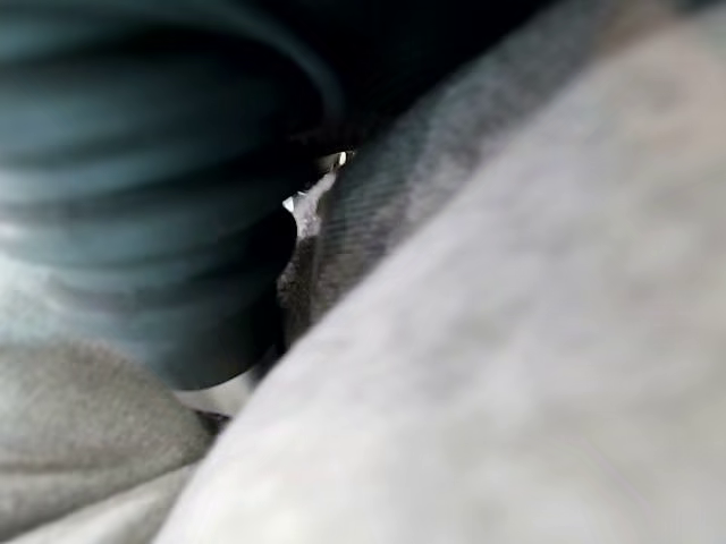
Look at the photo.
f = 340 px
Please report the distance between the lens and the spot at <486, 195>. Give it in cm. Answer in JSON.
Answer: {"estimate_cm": 8.7}
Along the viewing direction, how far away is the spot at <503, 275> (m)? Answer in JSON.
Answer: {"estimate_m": 0.075}
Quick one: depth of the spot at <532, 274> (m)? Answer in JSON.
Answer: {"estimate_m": 0.072}
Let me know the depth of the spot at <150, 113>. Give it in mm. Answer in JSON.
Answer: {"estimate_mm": 61}
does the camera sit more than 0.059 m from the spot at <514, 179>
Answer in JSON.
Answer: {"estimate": true}
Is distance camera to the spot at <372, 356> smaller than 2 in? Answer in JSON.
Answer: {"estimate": false}
